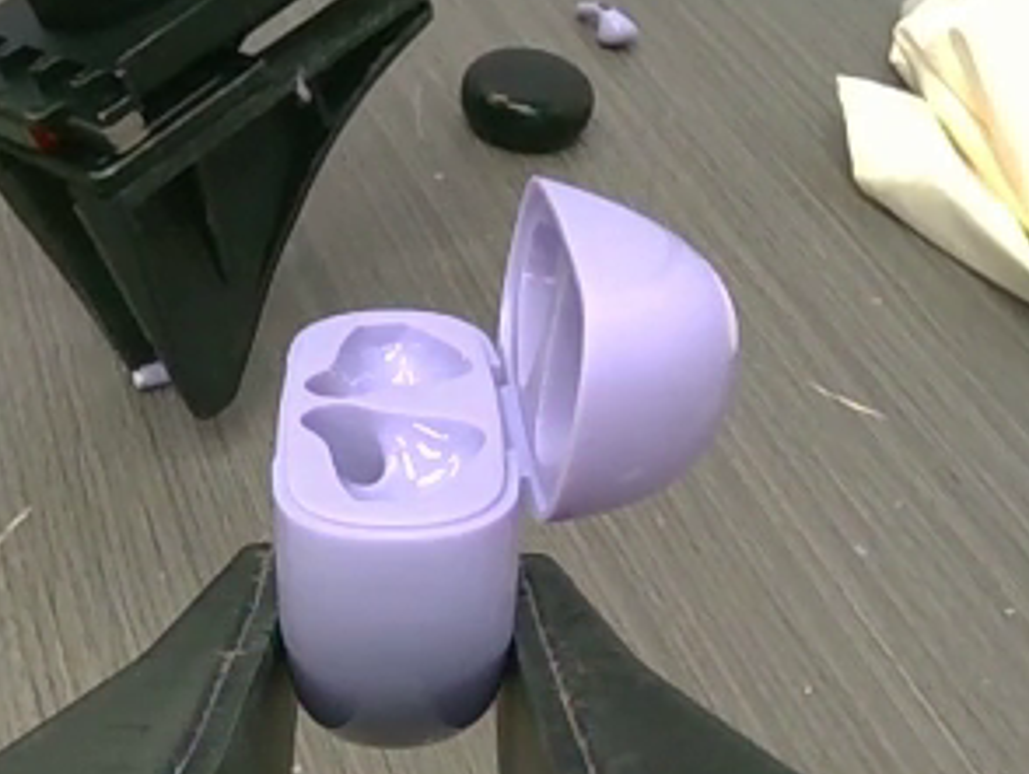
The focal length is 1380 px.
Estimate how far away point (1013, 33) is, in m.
0.501
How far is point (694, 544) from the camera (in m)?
0.375
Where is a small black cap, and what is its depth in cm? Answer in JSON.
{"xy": [530, 99], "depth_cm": 48.9}
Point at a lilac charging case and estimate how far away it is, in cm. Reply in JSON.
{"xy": [414, 425], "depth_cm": 12.1}
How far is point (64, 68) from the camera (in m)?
0.304
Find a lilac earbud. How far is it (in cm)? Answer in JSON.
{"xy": [617, 33], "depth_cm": 55.4}
